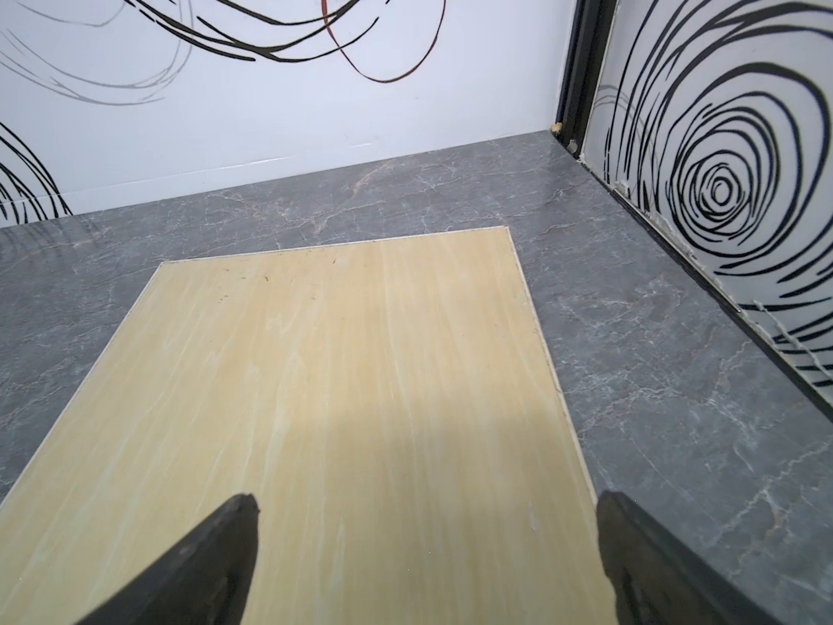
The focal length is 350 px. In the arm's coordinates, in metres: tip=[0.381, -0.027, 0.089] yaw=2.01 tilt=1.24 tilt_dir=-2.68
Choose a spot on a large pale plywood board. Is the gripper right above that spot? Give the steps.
Large pale plywood board: pixel (340, 380)
Going straight down, the gripper lands at: (439, 572)
Error right in the image ~ -0.060 m
Error up in the image ~ 0.090 m
Image right, in the arm's axes = (cos(yaw), sin(yaw)) = (cos(2.01), sin(2.01)) = (-0.425, 0.905)
Image up, in the arm's axes = (-sin(yaw), cos(yaw)) = (-0.905, -0.425)
Move = error right * image right + error up * image up = -0.060 * (-0.425, 0.905) + 0.090 * (-0.905, -0.425) = (-0.056, -0.093) m
New position = tip + move = (0.381, -0.027) + (-0.056, -0.093) = (0.325, -0.120) m
Distance to move = sqrt((-0.056)**2 + (-0.093)**2) = 0.109 m
Lined up (within 0.02 m)? 0.109 >= 0.02, so no
